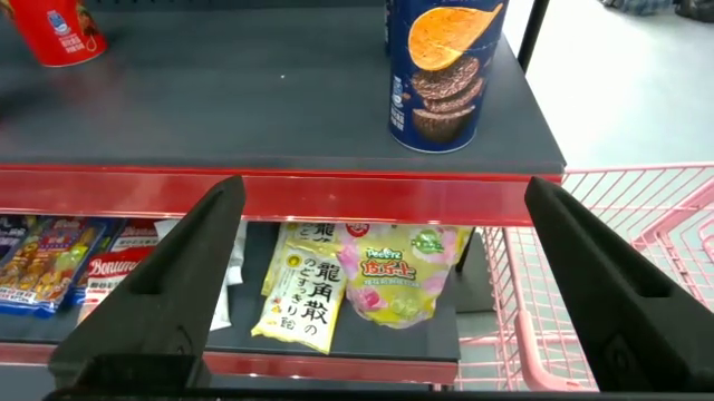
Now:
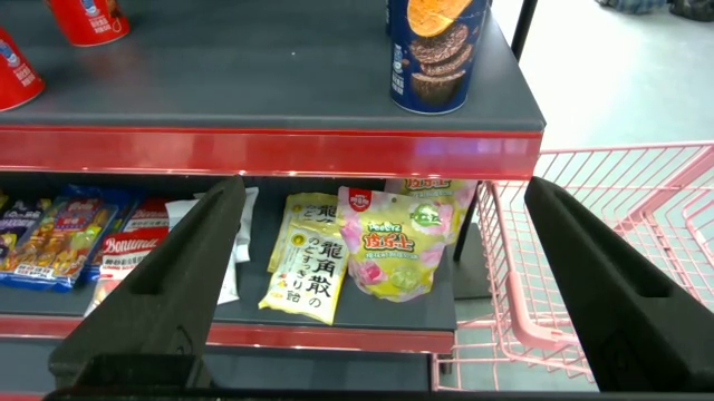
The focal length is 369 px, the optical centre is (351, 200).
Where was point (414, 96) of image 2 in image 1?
[416, 133]
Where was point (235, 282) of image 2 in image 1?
[227, 306]
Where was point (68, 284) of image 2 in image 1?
[51, 309]
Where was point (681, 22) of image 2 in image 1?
[686, 23]
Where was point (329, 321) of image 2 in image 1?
[326, 349]
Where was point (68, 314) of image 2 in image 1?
[52, 341]
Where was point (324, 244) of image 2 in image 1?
[320, 265]
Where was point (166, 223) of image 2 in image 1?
[156, 242]
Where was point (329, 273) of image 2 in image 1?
[326, 298]
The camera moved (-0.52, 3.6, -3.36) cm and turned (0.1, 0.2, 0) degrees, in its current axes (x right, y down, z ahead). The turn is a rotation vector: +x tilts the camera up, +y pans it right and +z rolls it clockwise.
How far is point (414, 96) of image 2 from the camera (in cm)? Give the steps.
Match in image 1: (416, 133)
Lens distortion: small
Corrected for the turn = (416, 133) rotated by (-0.1, -0.2, 0) degrees = (415, 134)
Parallax in y = 134 - 96 = 38 px
Pixels from centre = 134 - 200 = -66 px
Depth = (focal length * move down - pixels from centre * move ahead) / parallax = (369 * 3.6 - (-66) * (-3.36)) / 38 = (1328.4 - 221.76) / 38 = 1106.64 / 38 = 29.1 cm
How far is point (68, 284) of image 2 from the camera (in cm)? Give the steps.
Match in image 1: (51, 309)
Lens distortion: small
Corrected for the turn = (51, 309) rotated by (-0.1, -0.2, 0) degrees = (49, 310)
Parallax in y = 310 - 284 = 26 px
Pixels from centre = 310 - 200 = 110 px
Depth = (focal length * move down - pixels from centre * move ahead) / parallax = (369 * 3.6 - 110 * (-3.36)) / 26 = (1328.4 - (-369.6)) / 26 = 1698 / 26 = 65.3 cm
